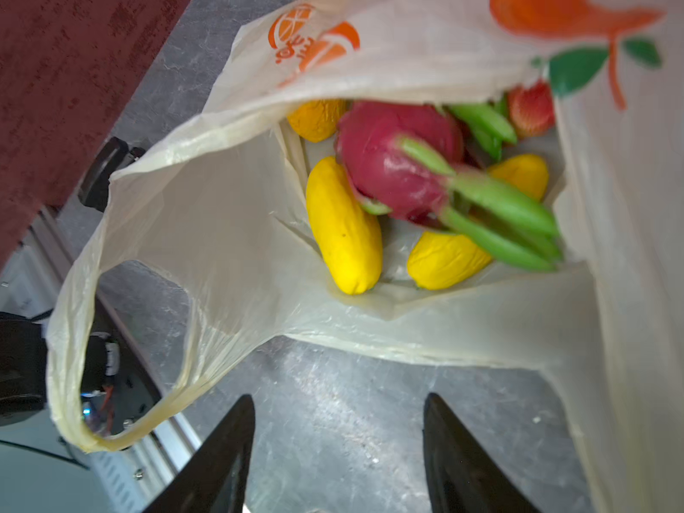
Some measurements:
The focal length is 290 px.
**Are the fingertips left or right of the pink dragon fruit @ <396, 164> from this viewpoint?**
left

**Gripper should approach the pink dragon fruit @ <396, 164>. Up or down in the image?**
up

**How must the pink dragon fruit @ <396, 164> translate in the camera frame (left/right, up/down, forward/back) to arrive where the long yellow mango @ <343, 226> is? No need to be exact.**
0.03 meters to the left / 0.03 meters down / 0.04 meters forward

